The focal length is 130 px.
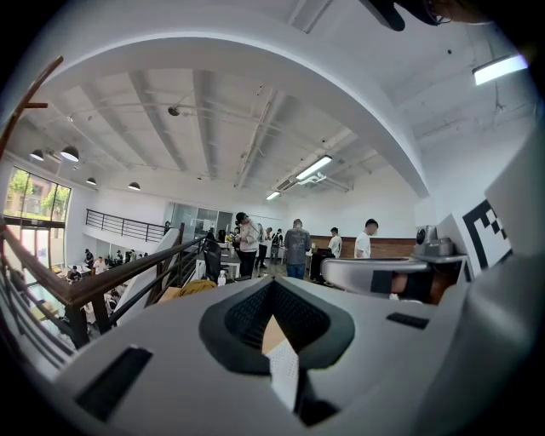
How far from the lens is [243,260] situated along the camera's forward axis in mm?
2619

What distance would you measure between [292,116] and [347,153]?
1.625 metres

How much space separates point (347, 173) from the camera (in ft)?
11.679

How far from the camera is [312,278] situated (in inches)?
120.67

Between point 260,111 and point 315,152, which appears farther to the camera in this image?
point 315,152

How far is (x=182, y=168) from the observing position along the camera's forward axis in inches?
188.83

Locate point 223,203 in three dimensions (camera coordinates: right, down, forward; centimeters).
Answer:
(-243.6, -51.4, 595.7)

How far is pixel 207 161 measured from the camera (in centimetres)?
418.4

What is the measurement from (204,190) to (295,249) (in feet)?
17.545

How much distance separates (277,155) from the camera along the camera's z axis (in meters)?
3.704

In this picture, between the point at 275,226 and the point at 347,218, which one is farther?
the point at 275,226

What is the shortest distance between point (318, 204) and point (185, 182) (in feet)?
20.165

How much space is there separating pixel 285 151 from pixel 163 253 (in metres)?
3.603

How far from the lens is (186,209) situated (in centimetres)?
548.6

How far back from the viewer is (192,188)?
5437 millimetres

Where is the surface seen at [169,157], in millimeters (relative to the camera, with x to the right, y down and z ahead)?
(-4124, -2252, 4010)

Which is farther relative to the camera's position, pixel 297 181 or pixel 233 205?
pixel 233 205
